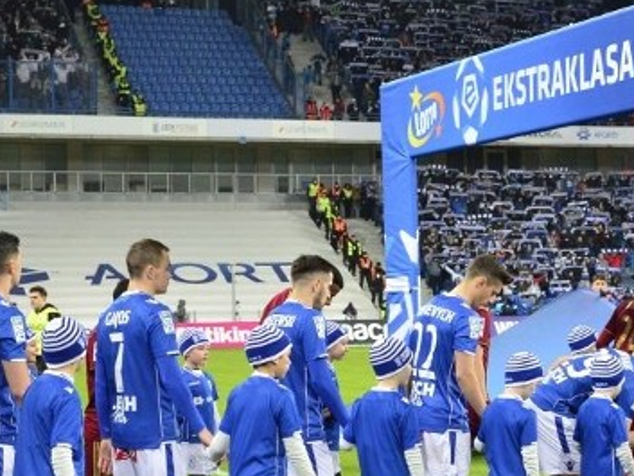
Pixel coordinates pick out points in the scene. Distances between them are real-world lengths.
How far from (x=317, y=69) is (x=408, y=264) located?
33820mm

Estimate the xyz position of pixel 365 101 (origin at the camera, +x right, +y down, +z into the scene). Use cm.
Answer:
(144, -401, 4395)

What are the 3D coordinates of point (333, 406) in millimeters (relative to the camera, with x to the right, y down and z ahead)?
(92, 954, 8412)

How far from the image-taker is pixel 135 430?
26.2ft

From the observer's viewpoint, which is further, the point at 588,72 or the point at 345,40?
the point at 345,40

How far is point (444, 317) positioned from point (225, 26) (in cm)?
3839

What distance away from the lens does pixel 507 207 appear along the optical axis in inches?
1674

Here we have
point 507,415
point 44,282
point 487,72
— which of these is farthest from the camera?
point 44,282

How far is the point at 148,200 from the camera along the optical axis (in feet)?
143

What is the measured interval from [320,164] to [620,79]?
36789mm

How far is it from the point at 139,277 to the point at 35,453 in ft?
3.81

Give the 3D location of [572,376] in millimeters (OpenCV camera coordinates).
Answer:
(1584, 861, 9134)

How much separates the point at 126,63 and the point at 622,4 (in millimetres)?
18164

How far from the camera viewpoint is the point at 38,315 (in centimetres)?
1475

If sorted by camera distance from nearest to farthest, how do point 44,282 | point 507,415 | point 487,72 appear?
1. point 507,415
2. point 487,72
3. point 44,282

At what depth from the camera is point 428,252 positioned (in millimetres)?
38876

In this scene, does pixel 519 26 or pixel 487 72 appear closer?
pixel 487 72

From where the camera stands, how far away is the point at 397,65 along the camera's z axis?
45.2 metres

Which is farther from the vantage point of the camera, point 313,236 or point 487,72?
point 313,236

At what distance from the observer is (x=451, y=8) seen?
48.1 m

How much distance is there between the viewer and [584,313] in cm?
1508

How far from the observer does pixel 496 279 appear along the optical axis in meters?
9.14

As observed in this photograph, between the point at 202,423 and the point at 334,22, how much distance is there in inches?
1546
